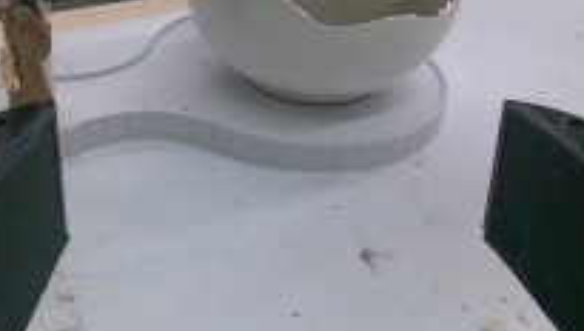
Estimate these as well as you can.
- lens-to-surface at x=277, y=67 distance: 283 millimetres
- the surface at x=485, y=301 → the surface at x=269, y=155 length: 110 millimetres
- the surface at x=519, y=4 z-depth: 518 millimetres
- the surface at x=266, y=92 distance from viewpoint: 312 millimetres
- the surface at x=217, y=69 camera distance: 334 millimetres
- measured depth of the surface at x=269, y=155: 289 millimetres
- the surface at x=129, y=164 or the surface at x=485, y=301 in front: the surface at x=485, y=301
